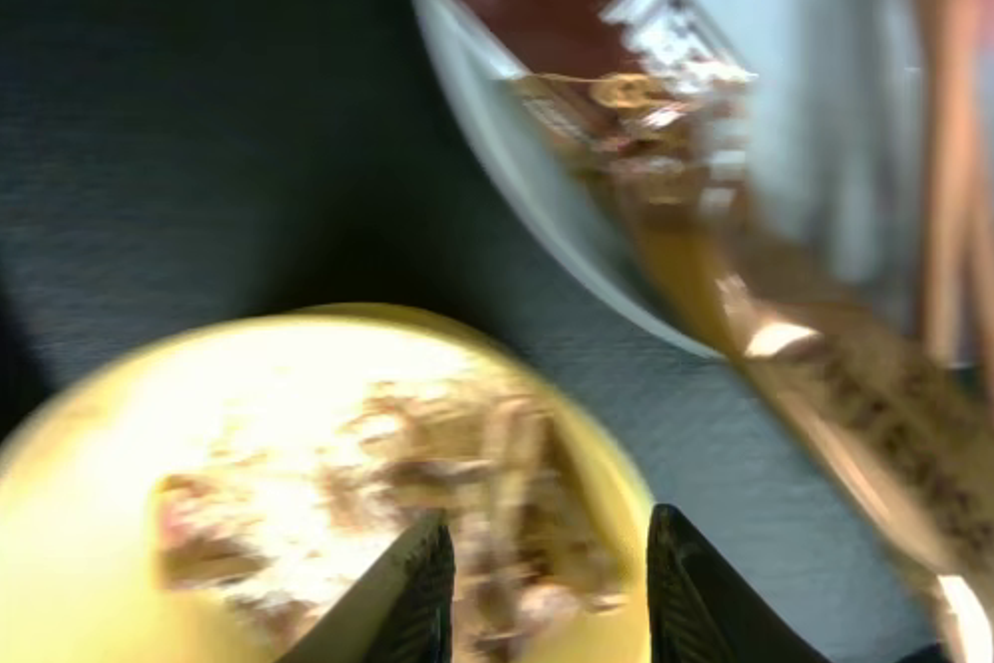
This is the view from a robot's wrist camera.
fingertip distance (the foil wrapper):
81 millimeters.
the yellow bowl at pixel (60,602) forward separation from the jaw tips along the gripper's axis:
12 millimeters.
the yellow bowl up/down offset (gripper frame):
Down 28 millimeters.
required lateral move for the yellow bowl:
Left.
